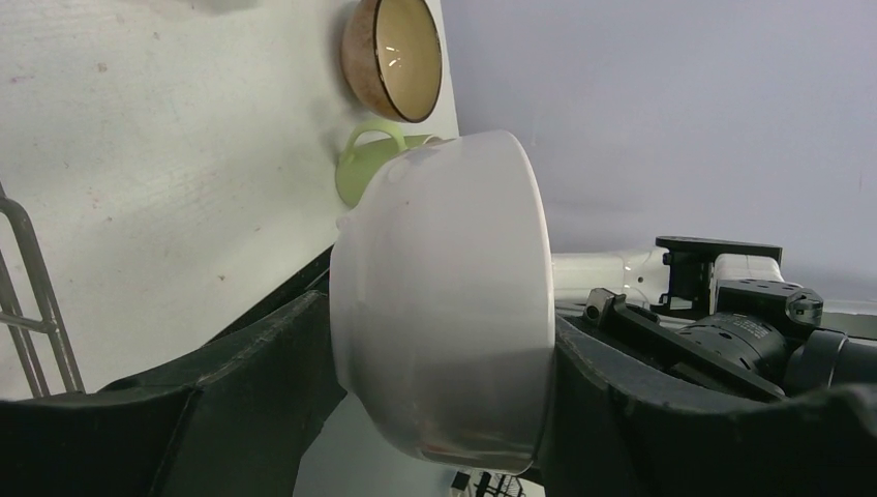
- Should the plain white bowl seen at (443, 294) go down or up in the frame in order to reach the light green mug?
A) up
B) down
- A)
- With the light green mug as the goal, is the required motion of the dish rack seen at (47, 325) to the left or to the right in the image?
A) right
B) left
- A)
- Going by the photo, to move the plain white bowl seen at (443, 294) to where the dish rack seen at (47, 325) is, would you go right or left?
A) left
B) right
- A)
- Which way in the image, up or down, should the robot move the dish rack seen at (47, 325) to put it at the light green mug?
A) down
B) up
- B)
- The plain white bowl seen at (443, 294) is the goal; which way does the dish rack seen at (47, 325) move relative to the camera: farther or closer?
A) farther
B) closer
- B)
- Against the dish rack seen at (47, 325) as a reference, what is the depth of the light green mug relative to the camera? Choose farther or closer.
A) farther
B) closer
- A)
